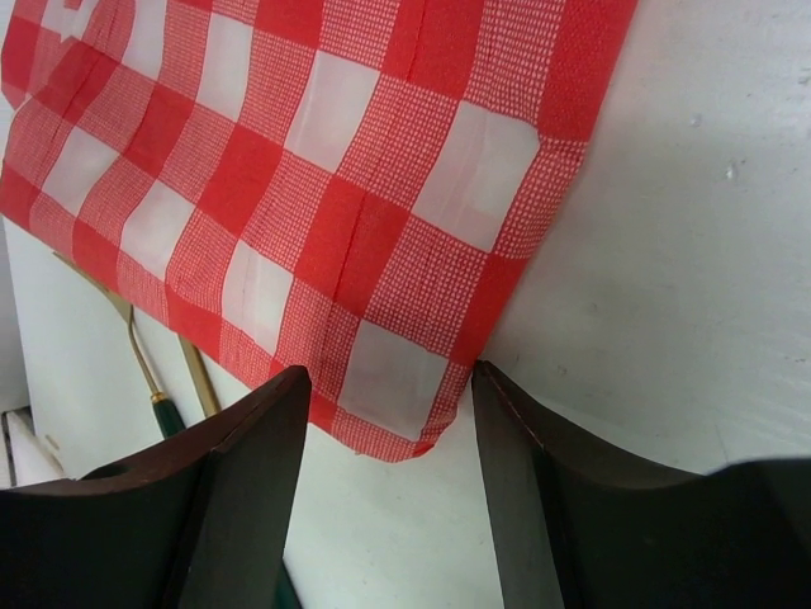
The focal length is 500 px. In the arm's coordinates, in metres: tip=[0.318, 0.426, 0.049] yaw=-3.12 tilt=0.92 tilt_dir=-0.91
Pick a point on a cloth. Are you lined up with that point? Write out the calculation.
Cloth: at (322, 184)
Spot straight below the gripper: (390, 373)
Offset right in the picture ≈ -0.025 m
Offset up in the picture ≈ 0.056 m
Picture right, in the arm's axes = (cos(yaw), sin(yaw)) = (cos(-3.12), sin(-3.12)) = (-1.000, -0.022)
Picture up, in the arm's axes = (-sin(yaw), cos(yaw)) = (0.022, -1.000)
Move = offset right × picture right + offset up × picture up = -0.025 × (-1.000, -0.022) + 0.056 × (0.022, -1.000) = (0.026, -0.055) m
Goal = tip + move = (0.318, 0.426) + (0.026, -0.055) = (0.344, 0.371) m
Length of the move = √(0.026² + (-0.055)²) = 0.061 m
Lined up (within 0.02 m)? 0.061 ≥ 0.02, so no
